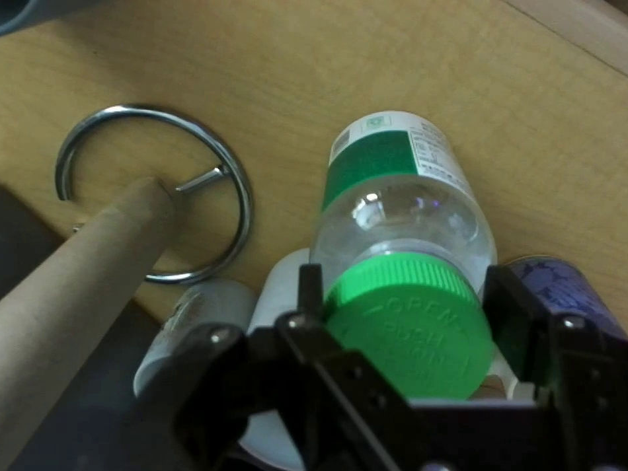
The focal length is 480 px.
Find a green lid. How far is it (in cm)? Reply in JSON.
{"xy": [402, 304], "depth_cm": 15.2}
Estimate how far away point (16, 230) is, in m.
0.323
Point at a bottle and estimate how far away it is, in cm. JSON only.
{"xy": [402, 250], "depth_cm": 17.1}
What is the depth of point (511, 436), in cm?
8.7
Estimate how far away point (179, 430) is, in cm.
8.6
